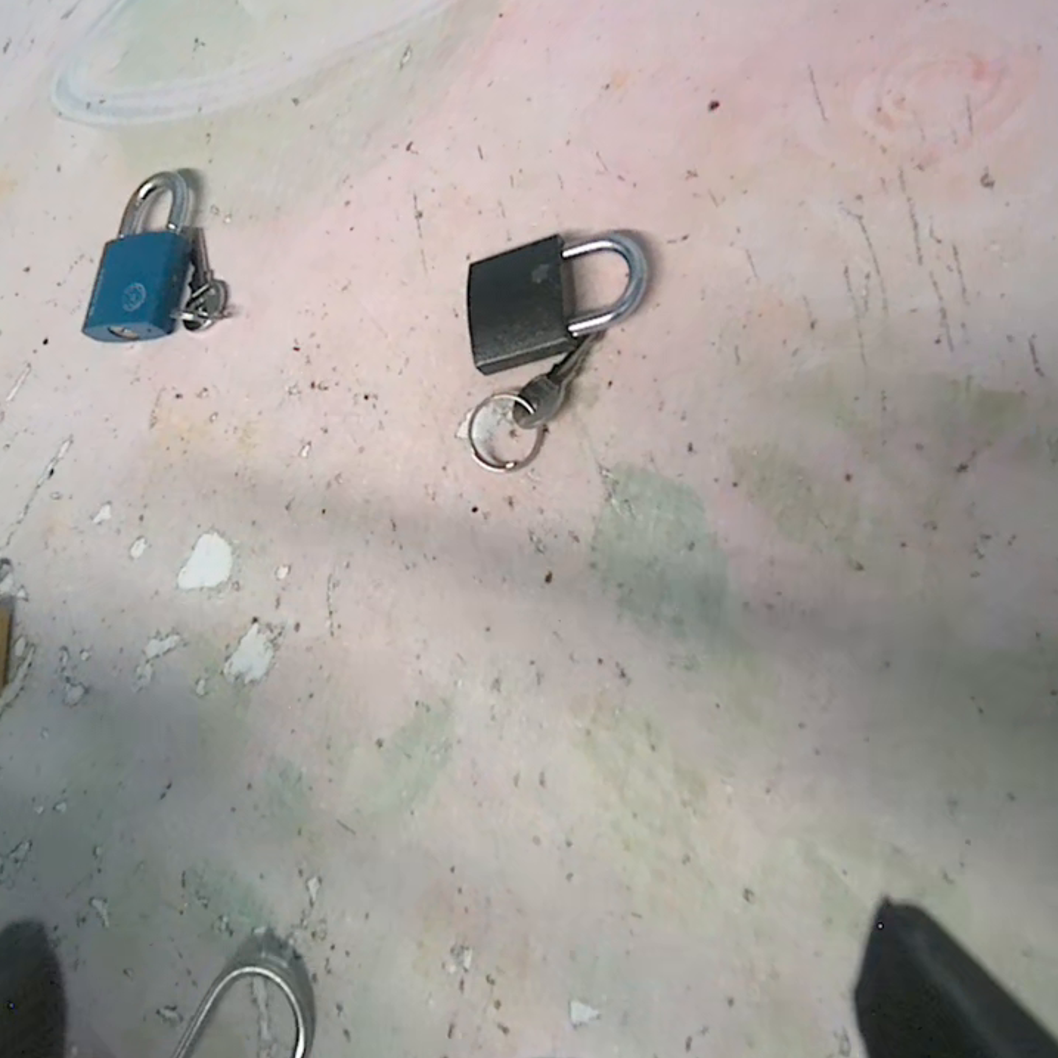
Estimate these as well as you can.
[request] Always grabbing the leftmost remaining item in view, which of the black padlock at (515, 295) or the blue padlock at (161, 295) gets picked second?
[reply] The black padlock
[request] If a tape measure were stretched from the black padlock at (515, 295) to the blue padlock at (161, 295), which way would it unroll in the image, right or left?
[reply] Left
